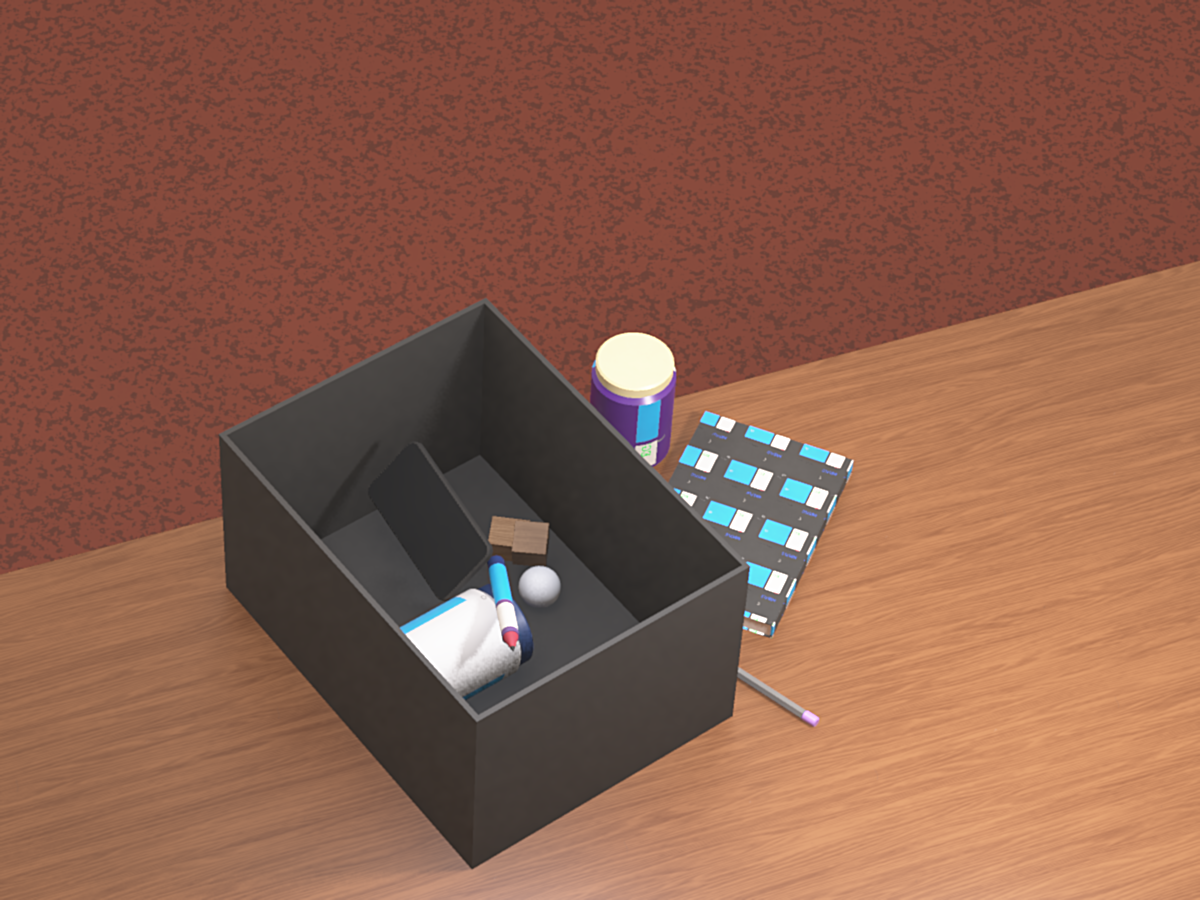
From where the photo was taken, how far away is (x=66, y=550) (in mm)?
4402

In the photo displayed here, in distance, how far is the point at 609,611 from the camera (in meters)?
3.578

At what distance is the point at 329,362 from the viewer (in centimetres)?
461.7

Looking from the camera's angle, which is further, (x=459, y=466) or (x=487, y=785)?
(x=459, y=466)

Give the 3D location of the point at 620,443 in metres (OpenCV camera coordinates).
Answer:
(0.019, -0.006, 3.434)

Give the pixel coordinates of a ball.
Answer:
(539, 587)

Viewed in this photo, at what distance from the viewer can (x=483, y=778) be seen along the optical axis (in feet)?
10.774

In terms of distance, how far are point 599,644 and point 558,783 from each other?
0.699 feet

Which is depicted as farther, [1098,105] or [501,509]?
[1098,105]

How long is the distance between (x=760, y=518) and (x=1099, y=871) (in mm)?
492

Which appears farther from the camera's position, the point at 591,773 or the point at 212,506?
the point at 212,506

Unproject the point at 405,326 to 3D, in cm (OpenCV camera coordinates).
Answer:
(-24.1, -15.3, 466.3)

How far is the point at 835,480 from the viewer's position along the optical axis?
3.677 m

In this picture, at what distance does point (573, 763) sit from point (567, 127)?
5.552 ft

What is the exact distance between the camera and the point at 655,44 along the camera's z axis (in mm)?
5022

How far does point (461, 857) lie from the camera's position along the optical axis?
11.109 ft

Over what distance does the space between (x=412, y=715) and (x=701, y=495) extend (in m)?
0.462

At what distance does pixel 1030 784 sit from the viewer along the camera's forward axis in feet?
11.382

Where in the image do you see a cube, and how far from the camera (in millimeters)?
[530, 543], 3544 millimeters
